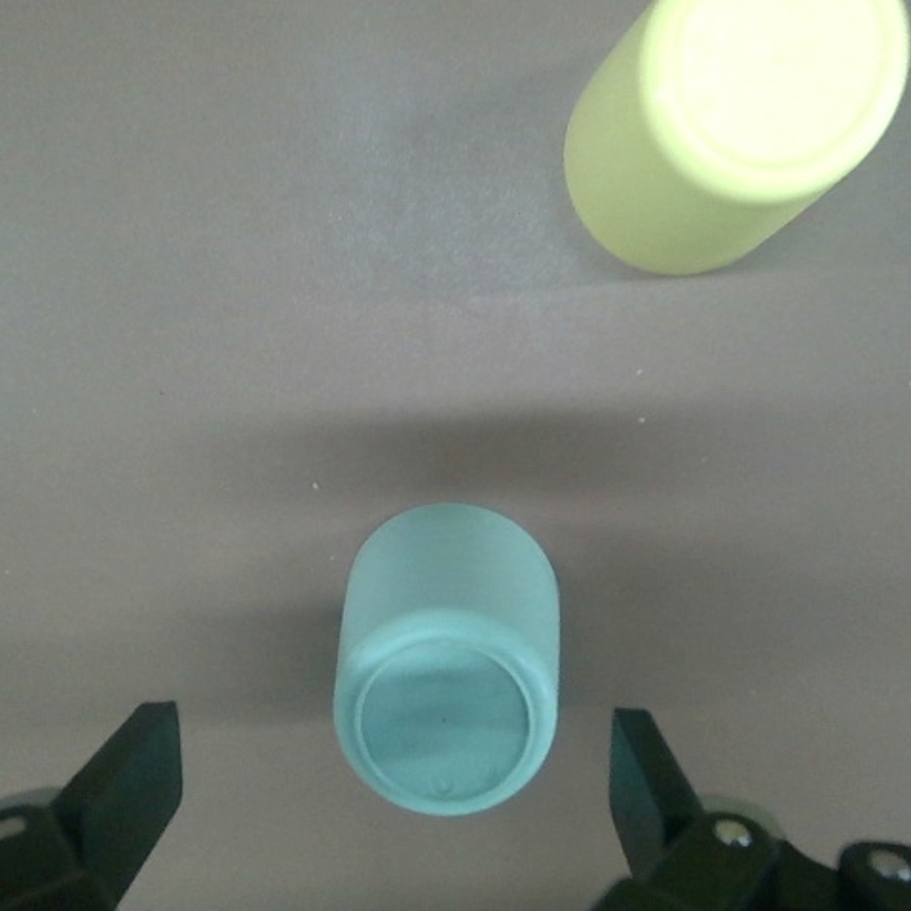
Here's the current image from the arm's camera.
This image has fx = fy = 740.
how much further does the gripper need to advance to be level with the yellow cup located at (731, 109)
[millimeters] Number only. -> 7
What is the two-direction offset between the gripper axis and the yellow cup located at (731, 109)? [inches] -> 3 to the right / 5 up
